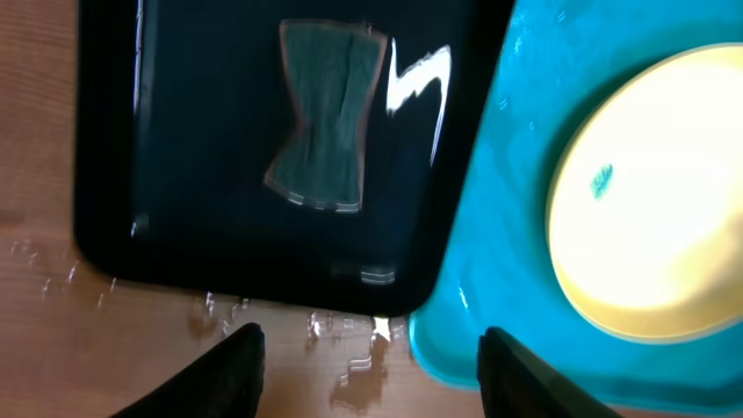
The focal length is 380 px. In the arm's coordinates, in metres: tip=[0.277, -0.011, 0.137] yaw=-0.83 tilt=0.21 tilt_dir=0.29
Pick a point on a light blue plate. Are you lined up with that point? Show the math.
Light blue plate: pixel (582, 45)
Going straight down, the gripper lands at: (350, 206)
Error right in the image ≈ 0.133 m
Error up in the image ≈ 0.094 m
Image right, in the arm's axes = (cos(yaw), sin(yaw)) = (cos(-0.83), sin(-0.83)) = (0.675, -0.738)
Image up, in the arm's axes = (-sin(yaw), cos(yaw)) = (0.738, 0.675)
Move = error right × image right + error up × image up = 0.133 × (0.675, -0.738) + 0.094 × (0.738, 0.675) = (0.159, -0.035) m
Target = tip + move = (0.277, -0.011) + (0.159, -0.035) = (0.436, -0.046) m
Length of the move = √(0.159² + (-0.035)²) = 0.163 m
Lined up (within 0.02 m)? 0.163 ≥ 0.02, so no
